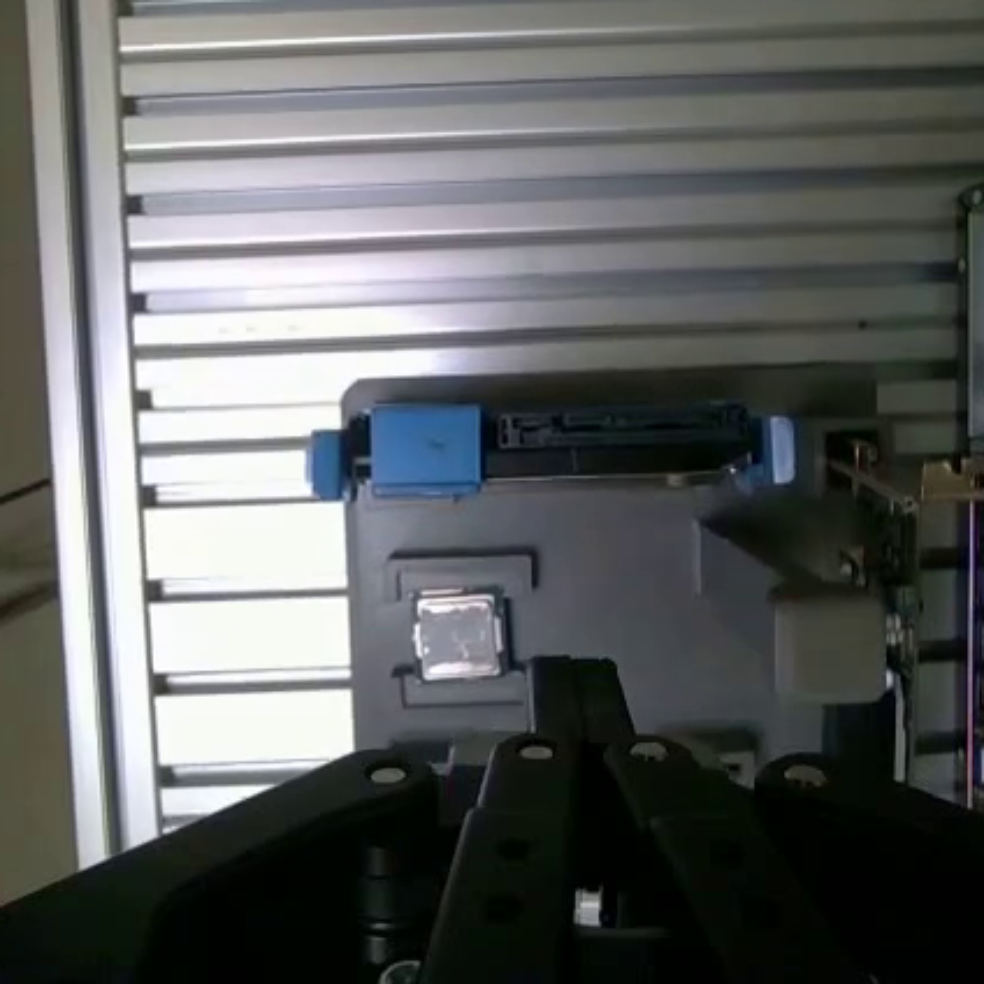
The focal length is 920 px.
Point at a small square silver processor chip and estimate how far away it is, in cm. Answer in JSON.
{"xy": [456, 623], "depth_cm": 36.1}
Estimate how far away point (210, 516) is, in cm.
37.7
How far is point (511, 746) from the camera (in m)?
0.120
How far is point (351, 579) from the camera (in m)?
0.373
